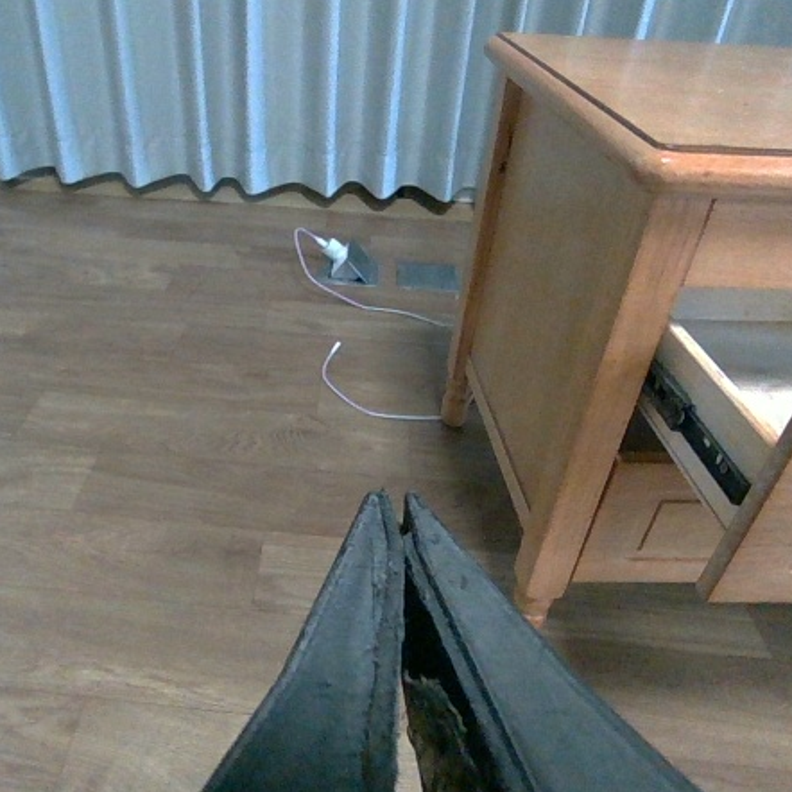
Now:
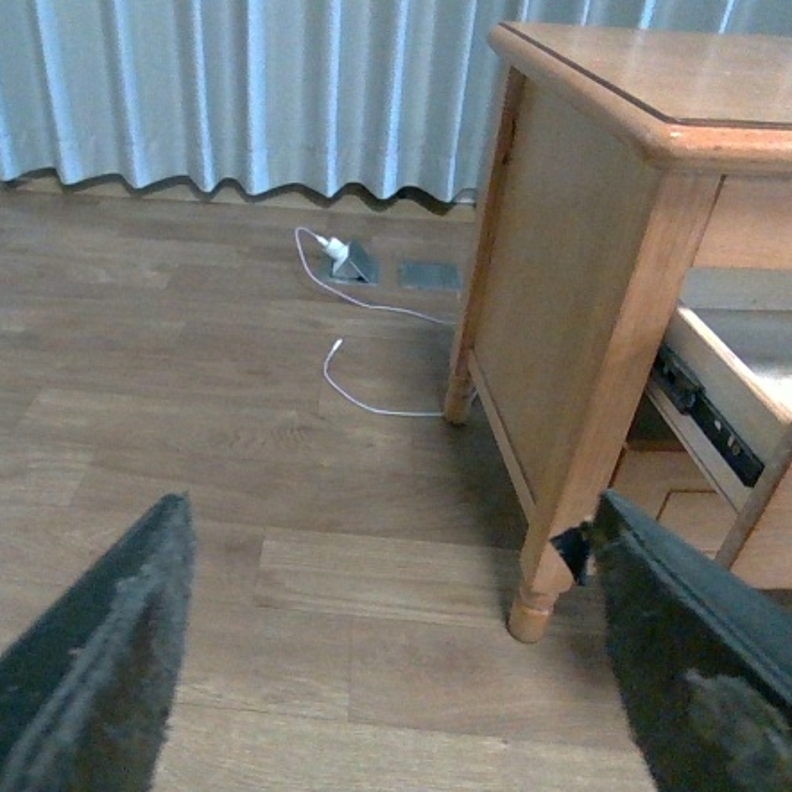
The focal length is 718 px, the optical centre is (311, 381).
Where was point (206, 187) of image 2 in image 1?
[206, 186]
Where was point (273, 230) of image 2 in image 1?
[272, 230]
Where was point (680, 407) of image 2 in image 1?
[669, 423]
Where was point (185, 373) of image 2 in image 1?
[185, 376]
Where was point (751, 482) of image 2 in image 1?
[738, 501]
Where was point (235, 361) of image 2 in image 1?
[235, 363]
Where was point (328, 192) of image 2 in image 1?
[327, 192]
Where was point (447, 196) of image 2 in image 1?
[445, 195]
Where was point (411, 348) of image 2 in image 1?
[409, 350]
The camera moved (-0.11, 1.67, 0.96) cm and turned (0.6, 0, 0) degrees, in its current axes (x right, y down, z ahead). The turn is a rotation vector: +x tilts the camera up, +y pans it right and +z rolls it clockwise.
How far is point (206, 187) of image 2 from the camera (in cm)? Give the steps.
In image 1: (206, 186)
Lens distortion: small
With the camera's turn undone = (206, 186) rotated by (-0.6, 0, 0) degrees = (206, 194)
Disparity in y = 194 − 187 = 7 px, too small to triangulate
Depth ≈ 170.6 cm
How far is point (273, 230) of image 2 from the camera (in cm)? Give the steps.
In image 1: (272, 230)
Lens distortion: small
With the camera's turn undone = (272, 230) rotated by (-0.6, 0, 0) degrees = (272, 238)
Disparity in y = 238 − 230 = 8 px, too small to triangulate
Depth ≈ 157.8 cm
